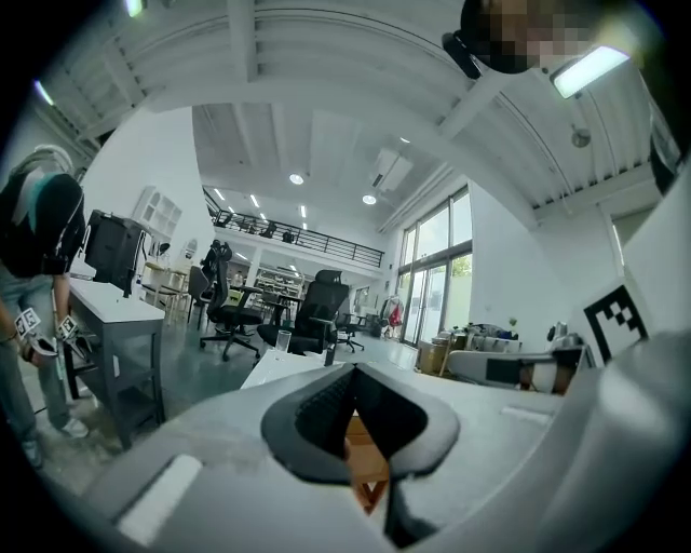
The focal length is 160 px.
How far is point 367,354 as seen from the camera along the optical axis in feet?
9.24

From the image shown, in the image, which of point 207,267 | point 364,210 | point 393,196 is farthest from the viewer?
point 364,210

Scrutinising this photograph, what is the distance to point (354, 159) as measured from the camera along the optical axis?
449.6 cm

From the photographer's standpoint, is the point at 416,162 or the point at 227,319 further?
the point at 416,162

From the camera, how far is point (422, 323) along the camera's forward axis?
13.303 ft

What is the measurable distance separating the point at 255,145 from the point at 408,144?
503.6cm

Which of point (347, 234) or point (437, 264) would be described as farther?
point (347, 234)

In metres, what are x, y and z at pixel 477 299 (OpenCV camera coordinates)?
(2.168, 0.304, 2.360)

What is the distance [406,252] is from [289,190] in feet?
16.63

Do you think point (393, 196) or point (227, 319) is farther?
point (393, 196)

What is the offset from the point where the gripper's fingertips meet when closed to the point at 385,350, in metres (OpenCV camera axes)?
(0.765, 1.458, 3.270)

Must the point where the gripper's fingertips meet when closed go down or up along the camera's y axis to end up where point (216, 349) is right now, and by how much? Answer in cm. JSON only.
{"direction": "down", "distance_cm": 65.3}

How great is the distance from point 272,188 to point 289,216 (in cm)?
132.0

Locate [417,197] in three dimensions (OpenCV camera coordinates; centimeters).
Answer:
(198.8, -254.3, 434.4)

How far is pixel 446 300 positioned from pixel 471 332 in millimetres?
1869

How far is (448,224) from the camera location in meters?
3.69

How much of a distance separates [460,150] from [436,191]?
3320mm

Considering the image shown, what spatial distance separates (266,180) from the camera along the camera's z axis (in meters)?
5.33

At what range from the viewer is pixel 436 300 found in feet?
12.38

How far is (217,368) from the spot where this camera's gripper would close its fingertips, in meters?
1.60

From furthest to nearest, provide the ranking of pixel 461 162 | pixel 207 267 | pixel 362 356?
pixel 362 356, pixel 207 267, pixel 461 162

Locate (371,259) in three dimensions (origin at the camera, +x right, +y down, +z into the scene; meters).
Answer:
(0.867, -0.907, 6.570)

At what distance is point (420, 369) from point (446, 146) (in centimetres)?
299.2

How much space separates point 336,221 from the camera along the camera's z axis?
6406 mm

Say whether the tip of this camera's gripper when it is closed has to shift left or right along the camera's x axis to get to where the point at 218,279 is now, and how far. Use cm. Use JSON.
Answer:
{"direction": "left", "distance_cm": 125.8}

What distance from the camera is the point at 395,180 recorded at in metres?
4.48

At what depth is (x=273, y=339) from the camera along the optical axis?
1088mm
